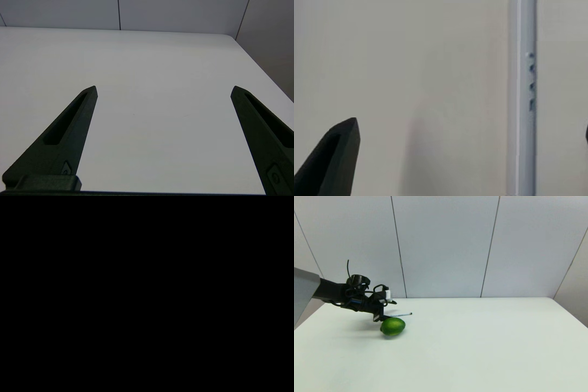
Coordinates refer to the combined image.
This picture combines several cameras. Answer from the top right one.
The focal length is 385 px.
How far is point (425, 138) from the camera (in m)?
0.154
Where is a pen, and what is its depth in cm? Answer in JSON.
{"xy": [521, 123], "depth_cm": 13.7}
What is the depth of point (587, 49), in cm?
12.9
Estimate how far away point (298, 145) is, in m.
0.182
